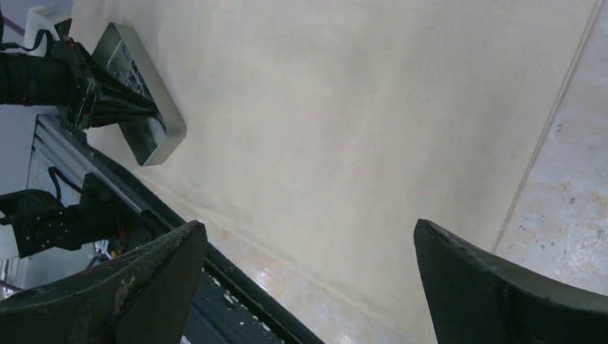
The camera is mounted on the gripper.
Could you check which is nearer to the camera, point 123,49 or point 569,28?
point 569,28
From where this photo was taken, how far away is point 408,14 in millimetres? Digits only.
309
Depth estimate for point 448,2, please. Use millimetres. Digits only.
291
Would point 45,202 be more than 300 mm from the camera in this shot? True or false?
True.
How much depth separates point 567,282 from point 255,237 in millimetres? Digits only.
166
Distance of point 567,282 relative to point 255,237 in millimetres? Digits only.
313
